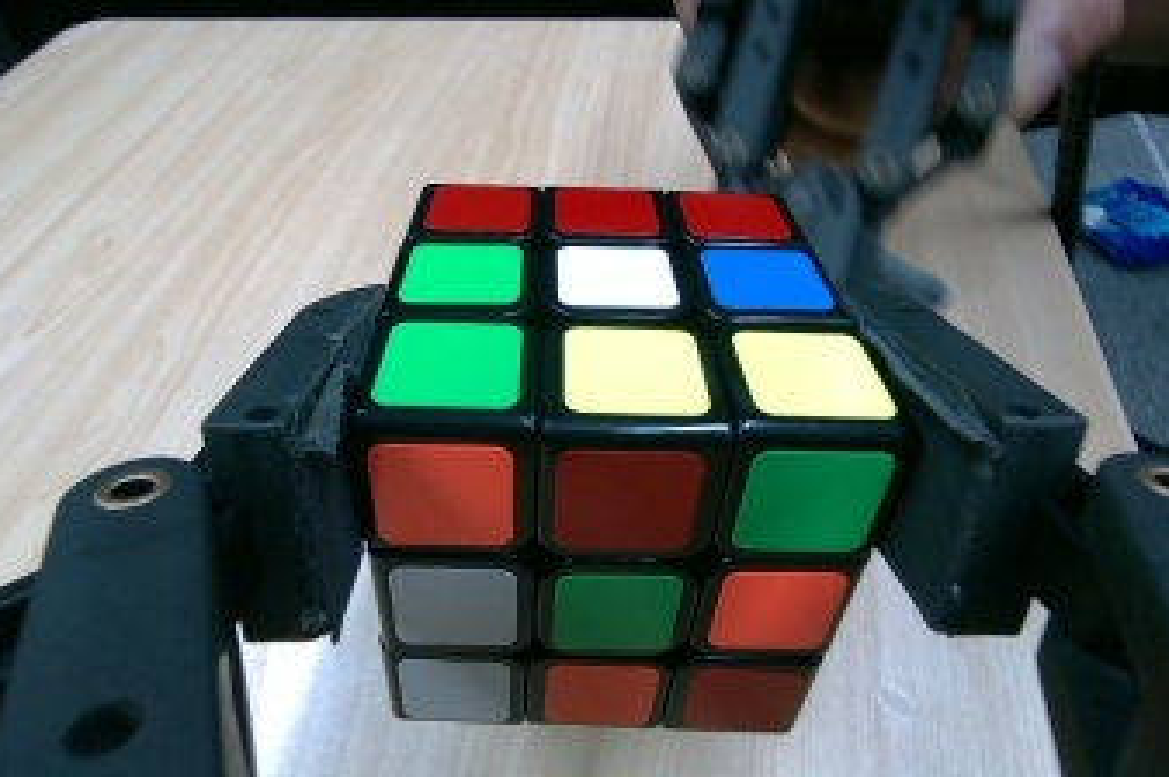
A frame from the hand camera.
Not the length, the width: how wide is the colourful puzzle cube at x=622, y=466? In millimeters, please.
Roughly 58 millimeters.
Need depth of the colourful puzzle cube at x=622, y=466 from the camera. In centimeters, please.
The colourful puzzle cube at x=622, y=466 sits about 7.9 centimeters away.
